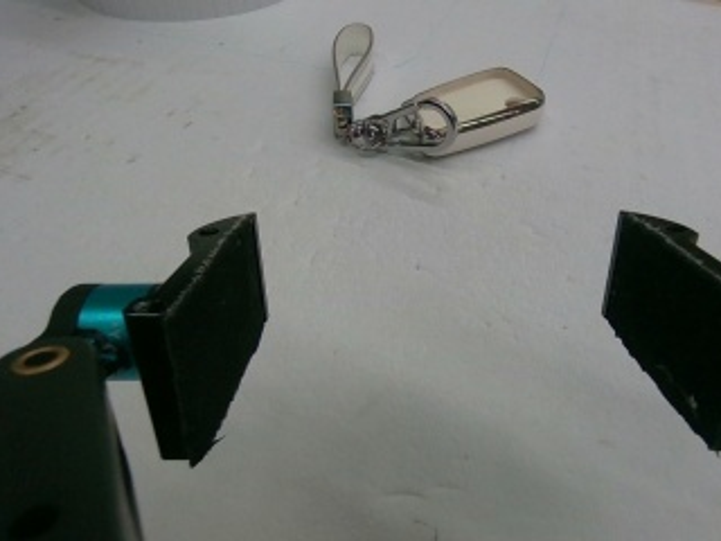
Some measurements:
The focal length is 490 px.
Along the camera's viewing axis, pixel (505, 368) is 143 mm out.
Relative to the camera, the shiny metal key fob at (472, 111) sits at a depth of 218 mm.
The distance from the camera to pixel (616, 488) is 119 mm.
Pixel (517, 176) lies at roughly 203 mm from the camera.
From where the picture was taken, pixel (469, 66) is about 269 mm away.
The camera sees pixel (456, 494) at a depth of 120 mm.
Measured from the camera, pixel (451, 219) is 187 mm away.
